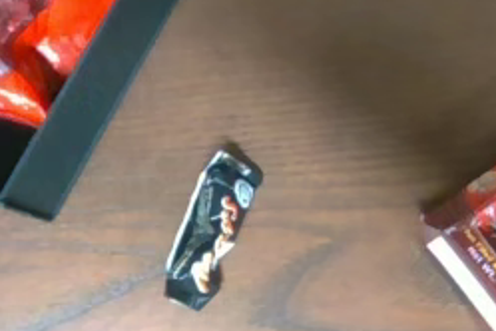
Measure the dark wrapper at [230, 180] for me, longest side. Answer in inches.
About 3.2 inches.
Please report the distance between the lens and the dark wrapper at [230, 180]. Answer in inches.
About 13.7 inches.
